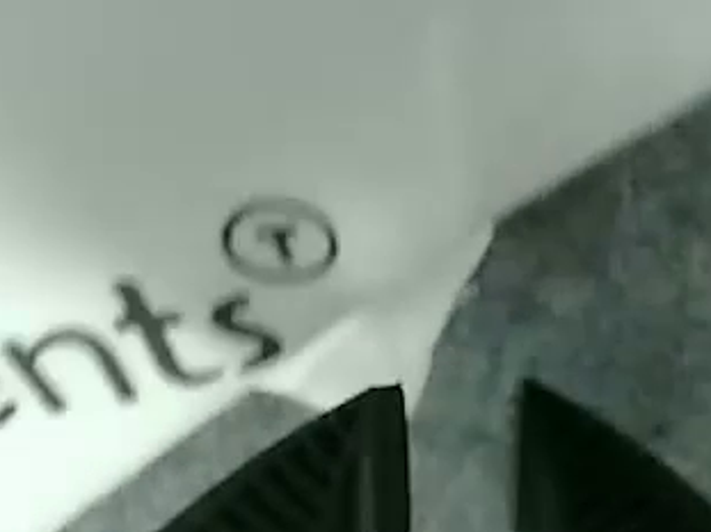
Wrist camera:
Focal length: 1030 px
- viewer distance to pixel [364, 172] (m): 0.133
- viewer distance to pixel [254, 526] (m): 0.107
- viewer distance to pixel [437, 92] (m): 0.127
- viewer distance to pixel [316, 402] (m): 0.156
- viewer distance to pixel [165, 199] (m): 0.135
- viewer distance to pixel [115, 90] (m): 0.126
